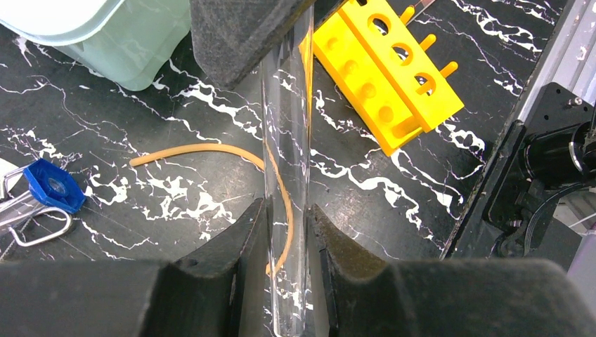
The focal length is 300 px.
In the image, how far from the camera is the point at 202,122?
0.317m

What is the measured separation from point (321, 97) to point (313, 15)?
9.26 inches

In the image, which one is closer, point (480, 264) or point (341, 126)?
point (480, 264)

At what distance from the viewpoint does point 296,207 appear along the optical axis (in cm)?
12.7

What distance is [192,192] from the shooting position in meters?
0.305

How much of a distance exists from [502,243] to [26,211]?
488 mm

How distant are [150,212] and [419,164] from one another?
28.8cm

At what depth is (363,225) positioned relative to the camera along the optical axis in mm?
320

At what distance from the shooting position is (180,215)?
300 millimetres

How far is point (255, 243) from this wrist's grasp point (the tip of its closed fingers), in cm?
5.1

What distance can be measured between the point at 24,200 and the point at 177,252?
0.151 meters

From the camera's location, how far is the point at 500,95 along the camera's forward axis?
366 millimetres

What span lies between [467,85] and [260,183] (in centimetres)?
27.5

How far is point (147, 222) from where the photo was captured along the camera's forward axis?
29.5 centimetres

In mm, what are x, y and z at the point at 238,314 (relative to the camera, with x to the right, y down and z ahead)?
(-13, 34, 72)

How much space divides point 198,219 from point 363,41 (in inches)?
8.84

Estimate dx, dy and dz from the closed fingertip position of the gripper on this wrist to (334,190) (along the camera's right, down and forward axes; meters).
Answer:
(0.046, 0.003, 0.173)

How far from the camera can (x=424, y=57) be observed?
0.839 feet

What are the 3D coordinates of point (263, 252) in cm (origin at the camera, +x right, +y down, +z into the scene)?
(-1.2, 3.4, 12.7)

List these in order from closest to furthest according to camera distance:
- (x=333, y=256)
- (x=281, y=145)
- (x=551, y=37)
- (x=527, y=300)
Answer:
(x=527, y=300) < (x=333, y=256) < (x=281, y=145) < (x=551, y=37)

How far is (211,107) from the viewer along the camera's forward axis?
0.321 metres

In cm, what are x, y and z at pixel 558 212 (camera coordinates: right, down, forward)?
(31.0, 4.8, 35.0)

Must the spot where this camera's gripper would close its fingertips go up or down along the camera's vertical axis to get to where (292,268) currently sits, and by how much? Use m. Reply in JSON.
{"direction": "down", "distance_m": 0.026}

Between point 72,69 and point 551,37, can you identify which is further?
point 551,37

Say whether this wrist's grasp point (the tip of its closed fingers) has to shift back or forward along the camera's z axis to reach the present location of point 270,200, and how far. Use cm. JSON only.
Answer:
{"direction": "back", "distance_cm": 2.1}

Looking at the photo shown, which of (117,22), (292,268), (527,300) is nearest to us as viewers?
(527,300)

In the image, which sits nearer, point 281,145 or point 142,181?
point 281,145
